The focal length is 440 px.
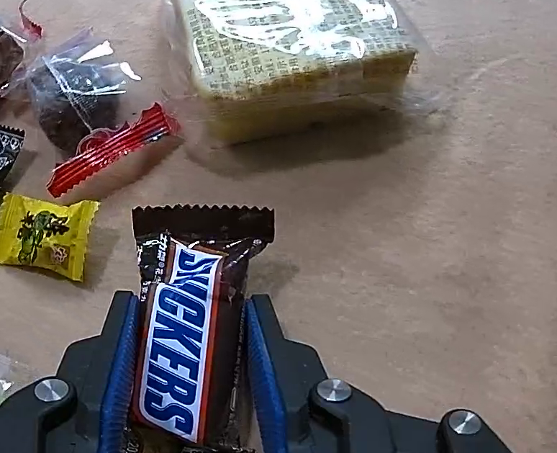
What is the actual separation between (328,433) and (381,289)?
6.7 centimetres

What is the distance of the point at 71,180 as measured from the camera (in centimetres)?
14.8

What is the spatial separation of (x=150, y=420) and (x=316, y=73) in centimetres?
11.3

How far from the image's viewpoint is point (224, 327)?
0.110m

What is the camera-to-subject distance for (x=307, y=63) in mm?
136

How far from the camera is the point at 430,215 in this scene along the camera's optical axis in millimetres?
146

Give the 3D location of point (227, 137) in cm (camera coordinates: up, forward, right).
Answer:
(3.2, 15.8, -1.8)

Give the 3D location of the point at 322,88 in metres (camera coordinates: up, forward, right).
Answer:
(0.045, 0.141, 0.015)

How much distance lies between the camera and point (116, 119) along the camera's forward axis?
153 mm

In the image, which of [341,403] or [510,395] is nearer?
[341,403]

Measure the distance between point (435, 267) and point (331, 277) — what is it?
3.5 centimetres

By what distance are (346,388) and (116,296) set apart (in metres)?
0.064

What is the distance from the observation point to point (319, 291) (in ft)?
0.451

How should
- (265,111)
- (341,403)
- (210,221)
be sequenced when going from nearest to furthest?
(341,403) < (210,221) < (265,111)

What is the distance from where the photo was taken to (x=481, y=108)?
164mm

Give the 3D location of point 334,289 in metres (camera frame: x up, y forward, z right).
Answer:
(-0.019, 0.138, 0.018)

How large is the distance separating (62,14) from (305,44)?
158mm

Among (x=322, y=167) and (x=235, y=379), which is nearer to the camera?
(x=235, y=379)

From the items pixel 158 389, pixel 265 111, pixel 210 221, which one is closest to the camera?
pixel 158 389

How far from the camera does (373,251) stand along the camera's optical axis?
5.58 inches

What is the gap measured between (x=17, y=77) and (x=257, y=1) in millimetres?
118

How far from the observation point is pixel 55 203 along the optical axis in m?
0.156

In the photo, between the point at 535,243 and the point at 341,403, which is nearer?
the point at 341,403
